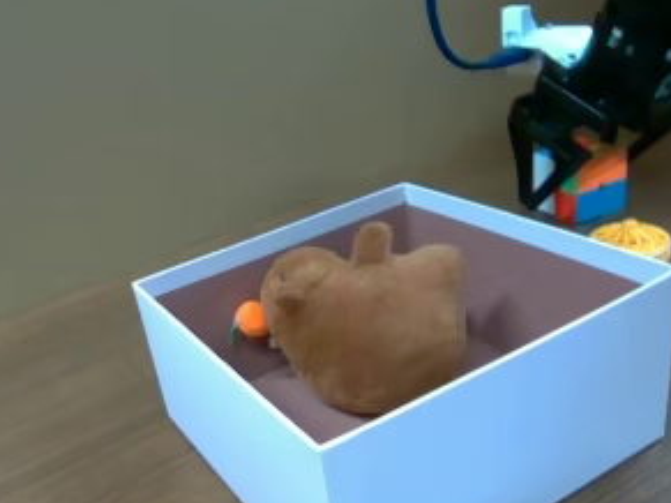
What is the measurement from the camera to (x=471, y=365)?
445 mm

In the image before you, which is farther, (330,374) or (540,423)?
(330,374)

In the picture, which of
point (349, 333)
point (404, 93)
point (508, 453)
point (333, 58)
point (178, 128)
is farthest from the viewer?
point (404, 93)

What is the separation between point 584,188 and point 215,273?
0.32m

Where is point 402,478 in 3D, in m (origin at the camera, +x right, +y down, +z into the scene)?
(0.024, 0.084, 0.273)

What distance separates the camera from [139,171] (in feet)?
2.08

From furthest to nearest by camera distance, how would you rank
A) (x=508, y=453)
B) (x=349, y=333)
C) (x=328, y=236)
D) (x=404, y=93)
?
(x=404, y=93) > (x=328, y=236) > (x=349, y=333) > (x=508, y=453)

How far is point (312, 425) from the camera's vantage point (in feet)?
1.35

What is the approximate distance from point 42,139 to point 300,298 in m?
0.29

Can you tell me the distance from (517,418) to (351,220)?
0.647 feet

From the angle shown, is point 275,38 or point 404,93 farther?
point 404,93

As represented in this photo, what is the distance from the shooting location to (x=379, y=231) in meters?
0.43

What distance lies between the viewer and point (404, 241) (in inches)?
19.33

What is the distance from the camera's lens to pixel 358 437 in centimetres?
25.5

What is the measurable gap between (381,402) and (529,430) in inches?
4.08

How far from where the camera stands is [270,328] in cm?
42.2

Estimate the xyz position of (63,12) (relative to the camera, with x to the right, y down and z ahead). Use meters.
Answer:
(-0.206, -0.180, 0.562)

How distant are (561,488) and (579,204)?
32.1cm

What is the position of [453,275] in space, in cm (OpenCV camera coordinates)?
(6.0, 1.4, 40.2)

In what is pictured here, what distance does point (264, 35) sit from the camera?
669 mm

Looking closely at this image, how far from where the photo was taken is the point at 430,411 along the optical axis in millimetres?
270

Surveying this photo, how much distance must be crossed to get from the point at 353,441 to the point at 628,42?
15.20 inches
